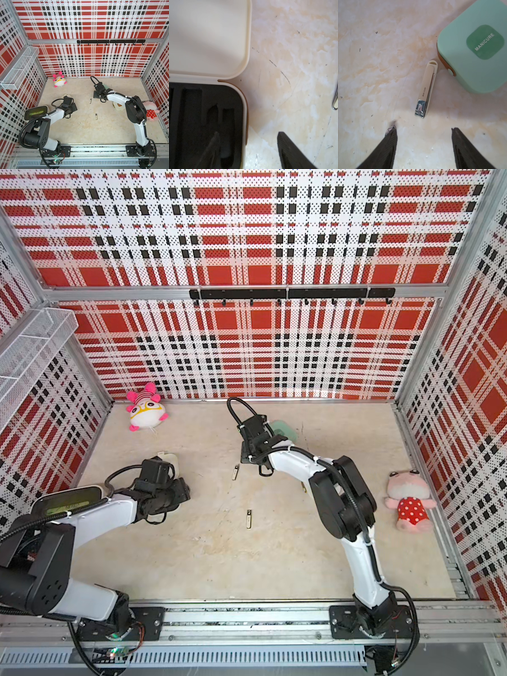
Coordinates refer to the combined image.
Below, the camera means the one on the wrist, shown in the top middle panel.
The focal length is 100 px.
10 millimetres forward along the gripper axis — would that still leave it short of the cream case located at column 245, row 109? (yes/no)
yes
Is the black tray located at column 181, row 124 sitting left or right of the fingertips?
My answer: left.
